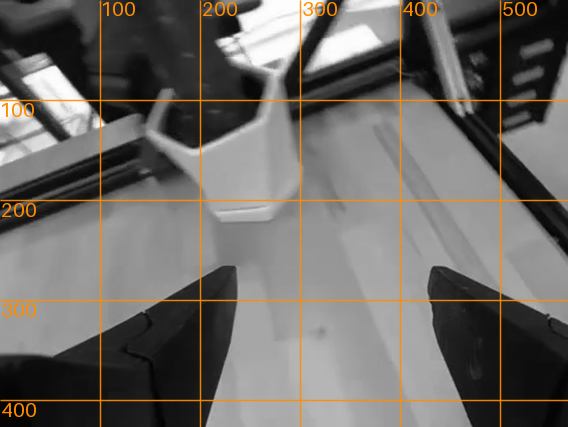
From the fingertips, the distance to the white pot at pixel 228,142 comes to 28.1 cm.
